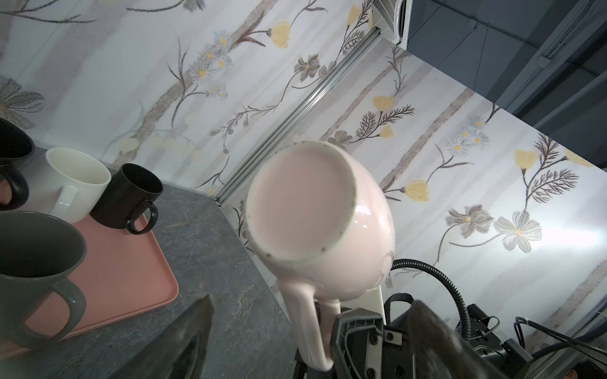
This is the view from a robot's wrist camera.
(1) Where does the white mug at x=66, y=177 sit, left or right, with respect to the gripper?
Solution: left
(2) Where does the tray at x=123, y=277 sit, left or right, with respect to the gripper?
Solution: left
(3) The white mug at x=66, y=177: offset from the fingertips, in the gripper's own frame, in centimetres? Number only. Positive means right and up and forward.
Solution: (-35.5, -3.9, 22.6)
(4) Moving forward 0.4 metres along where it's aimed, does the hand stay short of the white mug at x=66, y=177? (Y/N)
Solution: N.
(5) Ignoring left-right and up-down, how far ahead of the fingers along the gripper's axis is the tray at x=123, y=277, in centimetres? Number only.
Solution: 20.3
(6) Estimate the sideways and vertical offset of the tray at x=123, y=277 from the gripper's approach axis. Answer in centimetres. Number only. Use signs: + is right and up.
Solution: (-31.9, -20.4)
